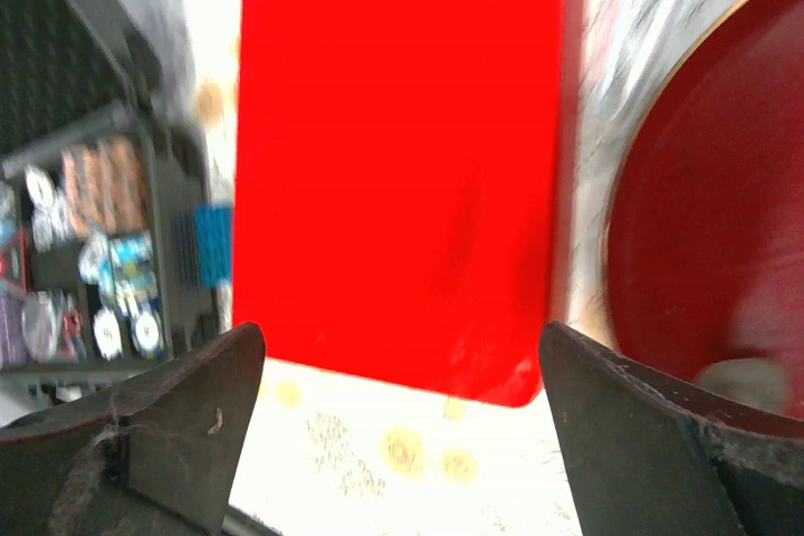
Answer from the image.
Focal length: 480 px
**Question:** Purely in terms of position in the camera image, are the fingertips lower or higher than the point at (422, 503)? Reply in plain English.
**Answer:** The fingertips are higher in the camera image.

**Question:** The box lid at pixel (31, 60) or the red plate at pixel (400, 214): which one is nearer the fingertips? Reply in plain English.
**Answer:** The closer one is the red plate.

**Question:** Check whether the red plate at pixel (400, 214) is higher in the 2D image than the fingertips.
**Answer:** Yes.

